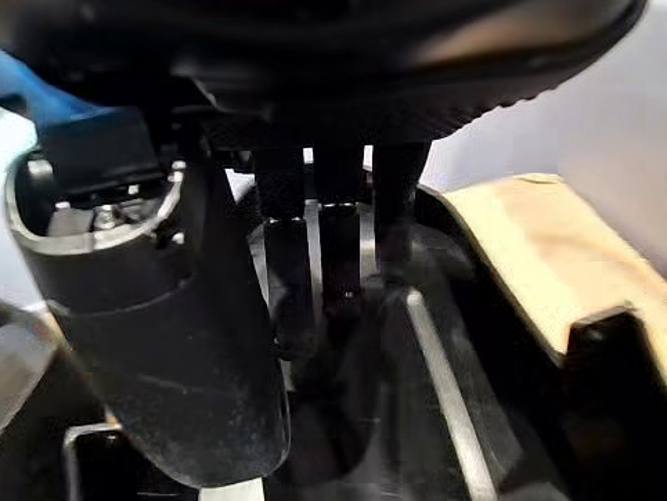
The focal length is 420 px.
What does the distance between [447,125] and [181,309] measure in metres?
0.053

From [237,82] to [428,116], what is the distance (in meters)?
0.031

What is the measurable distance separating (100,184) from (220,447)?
5.3 cm

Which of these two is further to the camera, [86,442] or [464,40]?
[86,442]

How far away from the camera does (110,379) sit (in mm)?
63

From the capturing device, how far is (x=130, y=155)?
2.26 inches

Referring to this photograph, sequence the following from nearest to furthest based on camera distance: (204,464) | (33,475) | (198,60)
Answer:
(198,60) < (204,464) < (33,475)

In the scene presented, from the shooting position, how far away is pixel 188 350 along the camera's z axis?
63 millimetres

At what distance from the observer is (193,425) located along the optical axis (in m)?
0.072

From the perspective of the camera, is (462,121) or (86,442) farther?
(86,442)

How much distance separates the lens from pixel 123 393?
0.064 metres

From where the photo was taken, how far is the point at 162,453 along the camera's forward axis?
75 millimetres

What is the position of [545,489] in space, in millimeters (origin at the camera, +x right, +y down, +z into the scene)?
(55, 62, 115)

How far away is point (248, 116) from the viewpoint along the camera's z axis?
0.219 ft

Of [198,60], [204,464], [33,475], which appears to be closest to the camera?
[198,60]

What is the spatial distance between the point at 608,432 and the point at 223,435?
0.097 metres

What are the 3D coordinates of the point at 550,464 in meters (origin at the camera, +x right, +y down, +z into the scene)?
(0.057, 0.057, 0.118)

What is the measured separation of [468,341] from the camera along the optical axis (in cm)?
13.9

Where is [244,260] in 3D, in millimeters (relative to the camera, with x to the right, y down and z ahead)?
(-16, 2, 71)

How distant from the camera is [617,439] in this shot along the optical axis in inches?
4.37
